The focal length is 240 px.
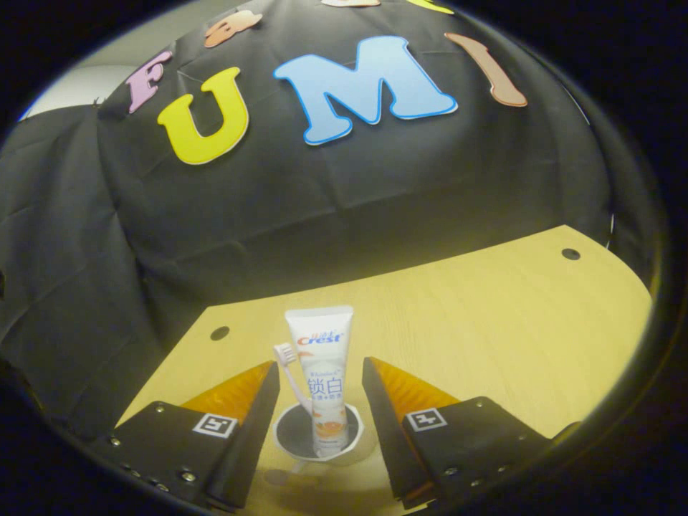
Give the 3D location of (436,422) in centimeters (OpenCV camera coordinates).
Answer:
(3.9, 7.1, 6.2)

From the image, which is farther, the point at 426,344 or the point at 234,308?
the point at 234,308

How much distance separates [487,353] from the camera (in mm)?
248

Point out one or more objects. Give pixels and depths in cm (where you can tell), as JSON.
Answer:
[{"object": "toothpaste tube", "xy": [322, 380], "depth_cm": 13.3}, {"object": "toothbrush", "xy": [285, 355]}, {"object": "cup", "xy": [293, 438]}]

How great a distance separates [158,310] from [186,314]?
0.12 meters

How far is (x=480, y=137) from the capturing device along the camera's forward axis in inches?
15.52

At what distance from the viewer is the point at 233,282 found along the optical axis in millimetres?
626

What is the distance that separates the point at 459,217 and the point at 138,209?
959 millimetres

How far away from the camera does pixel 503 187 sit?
44.5cm

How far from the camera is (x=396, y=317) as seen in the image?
38.6 cm

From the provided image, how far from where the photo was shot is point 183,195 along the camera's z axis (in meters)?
0.51

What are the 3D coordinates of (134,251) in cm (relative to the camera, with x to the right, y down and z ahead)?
(-78.0, -3.4, 60.0)

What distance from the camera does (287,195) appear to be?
509 mm

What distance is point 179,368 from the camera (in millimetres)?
345

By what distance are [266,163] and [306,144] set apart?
0.11m

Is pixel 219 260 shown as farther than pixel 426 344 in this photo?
Yes

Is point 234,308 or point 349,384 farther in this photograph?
point 234,308

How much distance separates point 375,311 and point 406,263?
0.20 m
